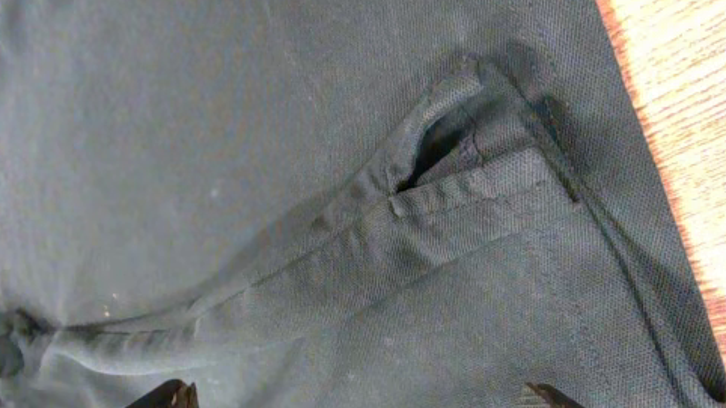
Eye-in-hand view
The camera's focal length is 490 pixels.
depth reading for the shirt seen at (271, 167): 20 cm
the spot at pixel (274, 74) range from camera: 19 cm
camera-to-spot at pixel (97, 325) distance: 30 cm
